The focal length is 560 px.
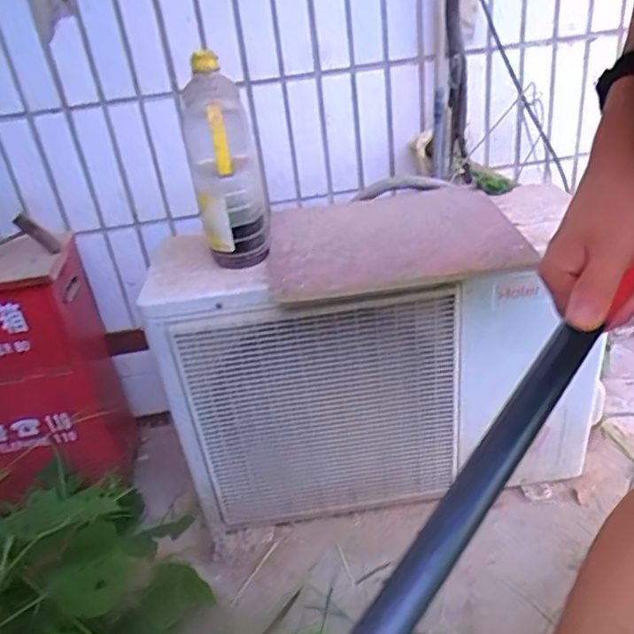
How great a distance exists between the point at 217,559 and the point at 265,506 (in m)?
0.137

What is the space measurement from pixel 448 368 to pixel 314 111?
0.580m

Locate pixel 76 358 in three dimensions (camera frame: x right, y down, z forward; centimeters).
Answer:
(-51.3, 8.8, 119.5)

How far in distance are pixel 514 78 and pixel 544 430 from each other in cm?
70.8

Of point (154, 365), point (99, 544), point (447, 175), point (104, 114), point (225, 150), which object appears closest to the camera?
point (225, 150)

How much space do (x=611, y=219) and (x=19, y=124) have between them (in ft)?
3.375

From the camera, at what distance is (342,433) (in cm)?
105.7

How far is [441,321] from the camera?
909 mm

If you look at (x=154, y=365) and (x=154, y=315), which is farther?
(x=154, y=365)

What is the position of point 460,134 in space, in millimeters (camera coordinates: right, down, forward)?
(294, -374, 1144)

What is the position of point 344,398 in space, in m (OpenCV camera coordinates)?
(0.051, 0.149, 1.030)

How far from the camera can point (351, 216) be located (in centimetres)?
103.7

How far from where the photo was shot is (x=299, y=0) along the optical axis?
1021 mm

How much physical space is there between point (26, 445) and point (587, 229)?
1.116 meters

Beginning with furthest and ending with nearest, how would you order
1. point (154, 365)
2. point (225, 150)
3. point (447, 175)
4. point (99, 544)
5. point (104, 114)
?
point (154, 365)
point (447, 175)
point (104, 114)
point (99, 544)
point (225, 150)

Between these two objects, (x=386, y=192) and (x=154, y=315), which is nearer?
(x=154, y=315)

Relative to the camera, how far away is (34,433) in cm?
112.6

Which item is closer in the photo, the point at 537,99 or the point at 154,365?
the point at 537,99

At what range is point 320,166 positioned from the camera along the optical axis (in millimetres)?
1187

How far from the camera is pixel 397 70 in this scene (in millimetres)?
1113

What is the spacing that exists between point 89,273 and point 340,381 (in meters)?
0.561

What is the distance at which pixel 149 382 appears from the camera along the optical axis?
1.403 m

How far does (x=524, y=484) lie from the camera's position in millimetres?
1133
